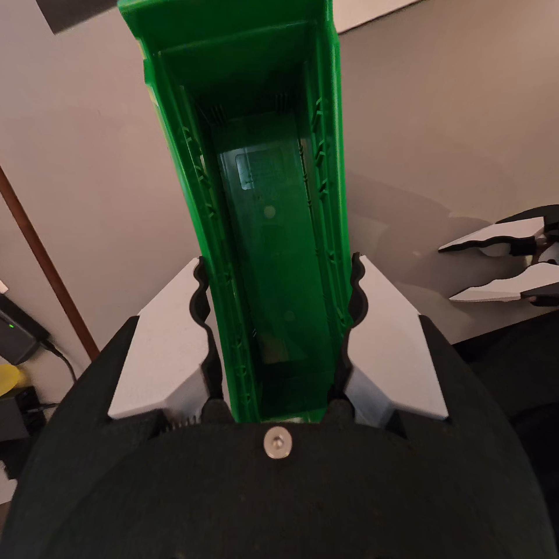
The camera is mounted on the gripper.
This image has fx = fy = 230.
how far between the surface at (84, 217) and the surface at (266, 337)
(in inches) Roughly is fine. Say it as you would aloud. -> Twelve inches
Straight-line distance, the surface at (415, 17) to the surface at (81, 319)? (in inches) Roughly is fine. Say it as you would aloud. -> Twenty-four inches
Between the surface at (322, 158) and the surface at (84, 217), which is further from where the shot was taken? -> The surface at (84, 217)
